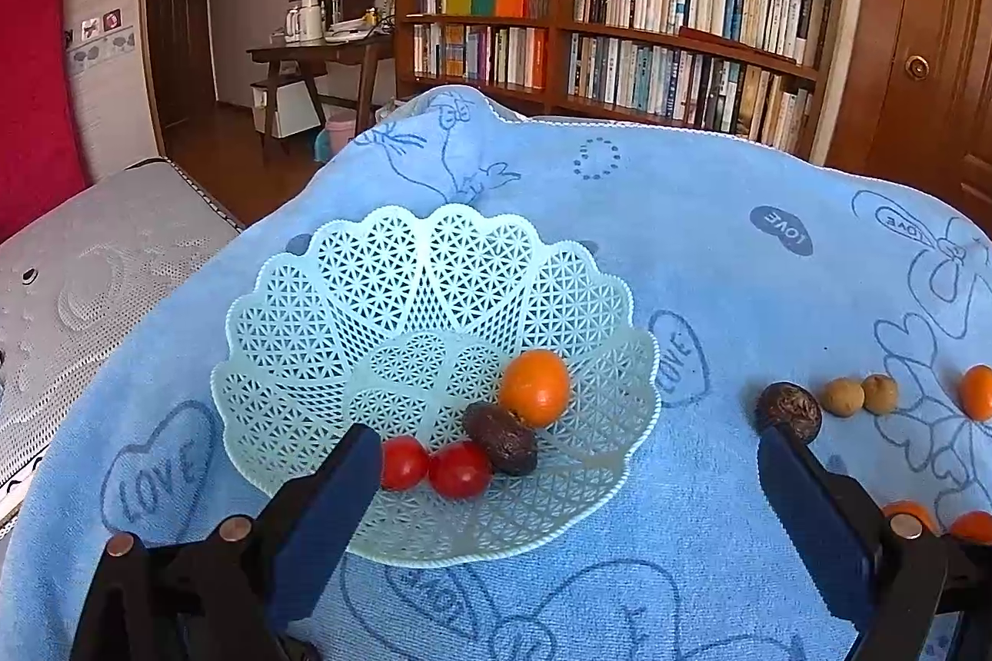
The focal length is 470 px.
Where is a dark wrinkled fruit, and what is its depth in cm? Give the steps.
Pixel: (492, 426)
Edge pixels: (476, 402), (531, 471)
Size in the image = √((531 - 476)² + (471 - 402)²) = 88 px
Real size ≈ 4.0 cm
Depth = focal length × real size / size in the image = 470 × 4.0 / 88 = 21.4 cm
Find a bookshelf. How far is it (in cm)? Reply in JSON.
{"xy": [556, 20], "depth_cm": 129.3}
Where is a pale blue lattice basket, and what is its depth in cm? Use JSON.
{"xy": [398, 322], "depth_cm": 27.7}
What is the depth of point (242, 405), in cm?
17.4
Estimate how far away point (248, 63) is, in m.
3.10
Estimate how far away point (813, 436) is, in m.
0.23
